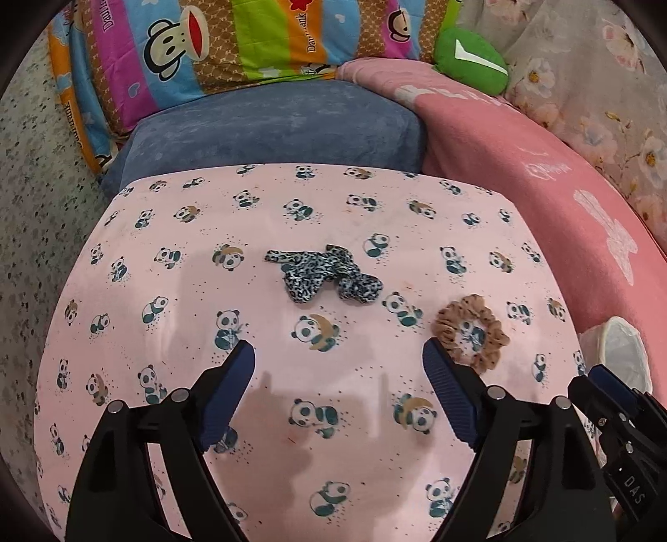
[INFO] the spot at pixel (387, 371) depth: 18cm
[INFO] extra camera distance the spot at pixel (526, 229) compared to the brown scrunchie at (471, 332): 10cm
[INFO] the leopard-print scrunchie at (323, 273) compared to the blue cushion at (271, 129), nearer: the leopard-print scrunchie
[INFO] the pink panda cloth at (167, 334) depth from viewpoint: 18cm
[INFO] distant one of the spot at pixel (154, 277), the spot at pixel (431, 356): the spot at pixel (154, 277)
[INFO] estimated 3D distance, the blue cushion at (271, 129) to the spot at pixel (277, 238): 30cm
